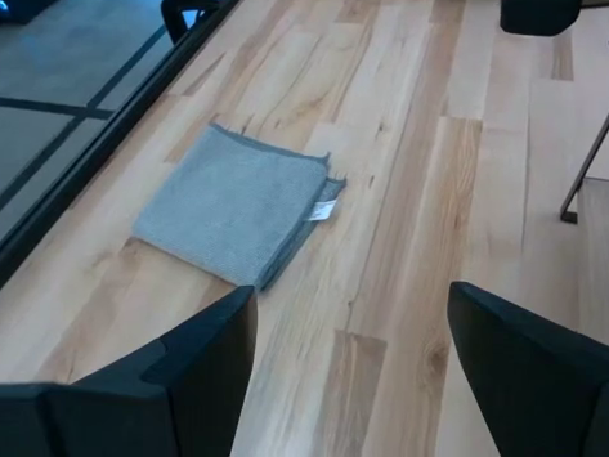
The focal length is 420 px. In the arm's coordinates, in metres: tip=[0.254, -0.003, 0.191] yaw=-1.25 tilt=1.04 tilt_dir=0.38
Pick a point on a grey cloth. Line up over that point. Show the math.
Grey cloth: pixel (225, 213)
Where the gripper would land: below the picture
Gap right in the picture: about -0.111 m
Gap up in the picture: about 0.208 m
Picture right, in the arm's axes = (cos(yaw), sin(yaw)) = (cos(-1.25), sin(-1.25)) = (0.315, -0.949)
Picture up, in the arm's axes = (-sin(yaw), cos(yaw)) = (0.949, 0.315)
Move = gap right * picture right + gap up * picture up = -0.111 * (0.315, -0.949) + 0.208 * (0.949, 0.315) = (0.162, 0.171) m
New position = tip + move = (0.254, -0.003) + (0.162, 0.171) = (0.416, 0.168) m
Length of the move = sqrt(0.162^2 + 0.171^2) = 0.236 m
Lined up before moving (within 0.02 m)? 0.236 >= 0.02, so no
